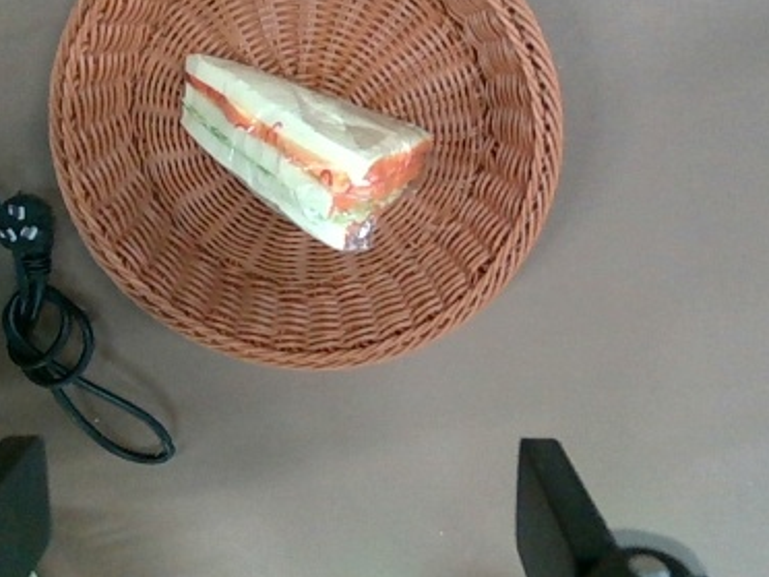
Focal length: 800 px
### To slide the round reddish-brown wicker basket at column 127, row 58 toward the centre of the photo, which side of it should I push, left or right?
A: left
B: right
A

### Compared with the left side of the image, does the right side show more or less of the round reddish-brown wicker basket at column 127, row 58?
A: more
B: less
B

